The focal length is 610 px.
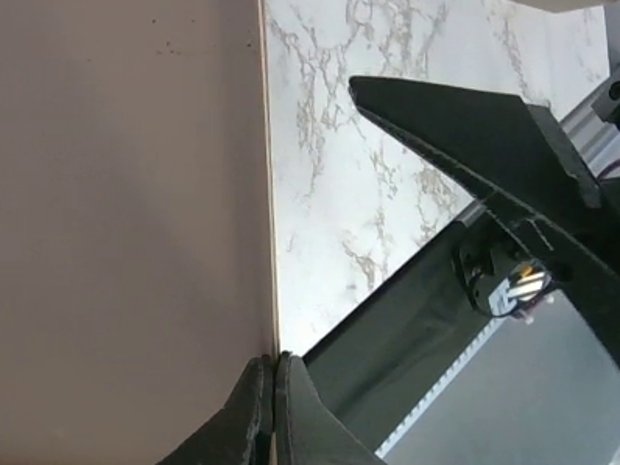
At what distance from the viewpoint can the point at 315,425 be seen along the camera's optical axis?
0.092m

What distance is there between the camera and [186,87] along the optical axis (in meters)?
0.117

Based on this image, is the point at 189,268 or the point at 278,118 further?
the point at 278,118

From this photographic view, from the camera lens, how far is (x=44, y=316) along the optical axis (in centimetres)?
12.8

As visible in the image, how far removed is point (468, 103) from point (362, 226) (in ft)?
0.877

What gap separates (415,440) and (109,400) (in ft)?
1.474

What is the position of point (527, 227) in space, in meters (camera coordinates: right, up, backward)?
(0.063, 0.001, -0.182)

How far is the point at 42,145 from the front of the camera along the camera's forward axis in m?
0.125

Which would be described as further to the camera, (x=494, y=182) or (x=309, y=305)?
(x=309, y=305)

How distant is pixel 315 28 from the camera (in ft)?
1.353

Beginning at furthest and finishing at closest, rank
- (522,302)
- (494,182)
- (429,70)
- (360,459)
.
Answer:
(522,302) > (429,70) > (494,182) > (360,459)

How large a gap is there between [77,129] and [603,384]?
846 mm

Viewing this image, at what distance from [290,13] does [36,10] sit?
0.972ft

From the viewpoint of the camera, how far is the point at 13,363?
0.129 metres

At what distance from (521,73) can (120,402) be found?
0.553 metres

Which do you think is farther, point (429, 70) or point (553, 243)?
point (429, 70)

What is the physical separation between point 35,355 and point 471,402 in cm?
52.6

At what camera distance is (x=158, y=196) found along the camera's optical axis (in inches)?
4.82

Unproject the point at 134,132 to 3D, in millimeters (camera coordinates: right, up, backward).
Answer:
(-35, 20, -121)

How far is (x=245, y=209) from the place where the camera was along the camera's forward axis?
0.396ft

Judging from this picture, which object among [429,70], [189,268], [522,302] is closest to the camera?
[189,268]

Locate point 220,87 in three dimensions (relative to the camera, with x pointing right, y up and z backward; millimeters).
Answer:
(-17, 27, -116)

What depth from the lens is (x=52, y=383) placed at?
0.129 meters
